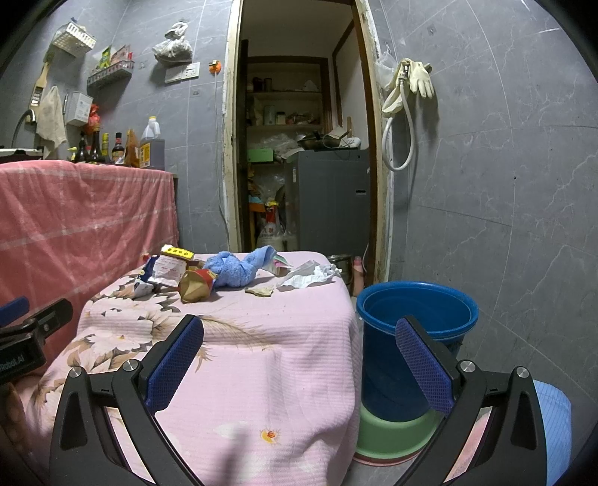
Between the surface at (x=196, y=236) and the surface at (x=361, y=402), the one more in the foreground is the surface at (x=361, y=402).
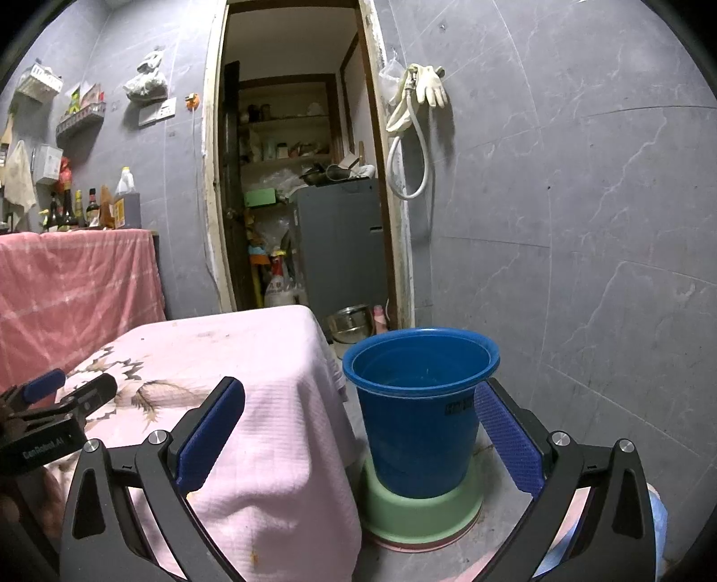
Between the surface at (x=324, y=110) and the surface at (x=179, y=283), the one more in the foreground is the surface at (x=179, y=283).
